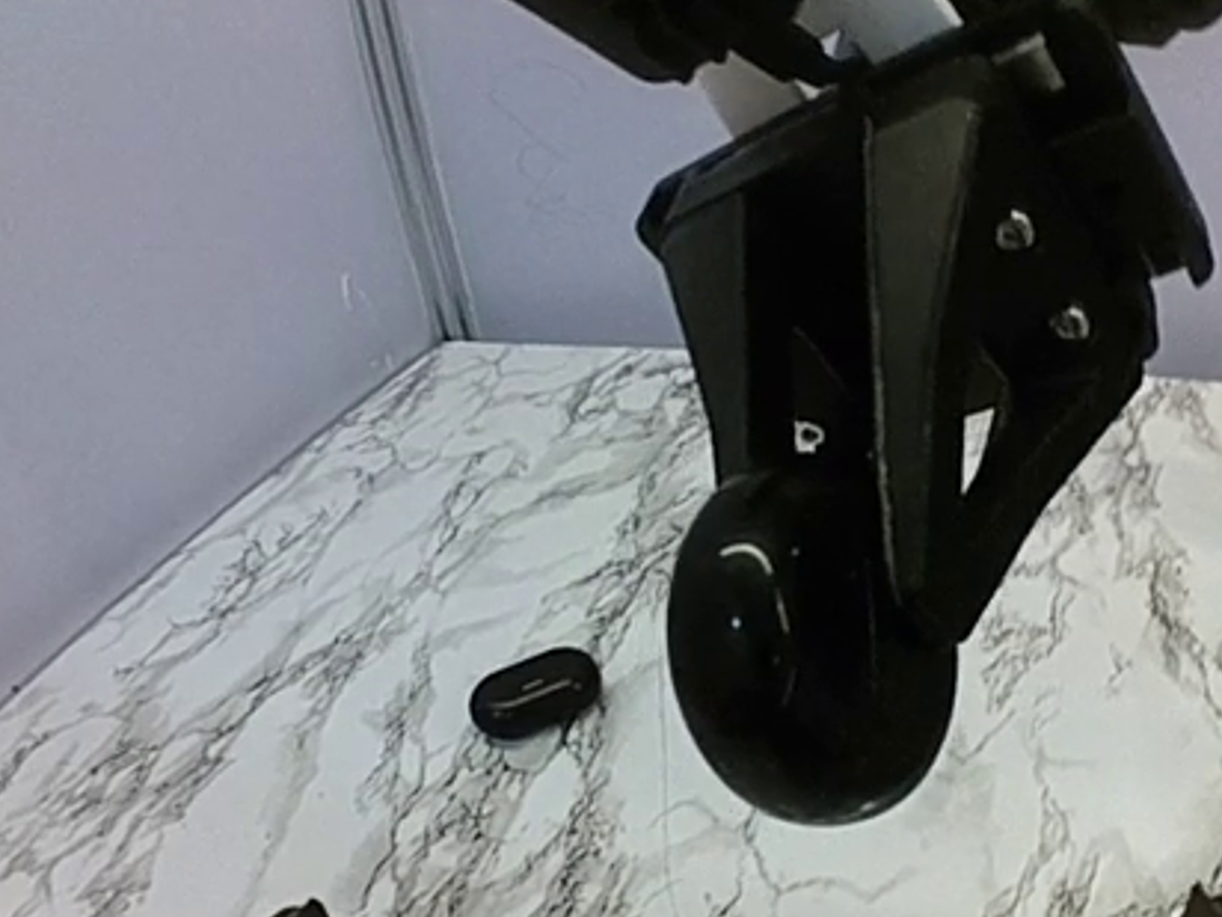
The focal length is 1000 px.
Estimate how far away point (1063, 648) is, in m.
0.464
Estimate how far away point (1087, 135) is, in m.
0.158
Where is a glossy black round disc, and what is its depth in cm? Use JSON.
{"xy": [820, 707], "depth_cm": 11.8}
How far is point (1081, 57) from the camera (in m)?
0.154
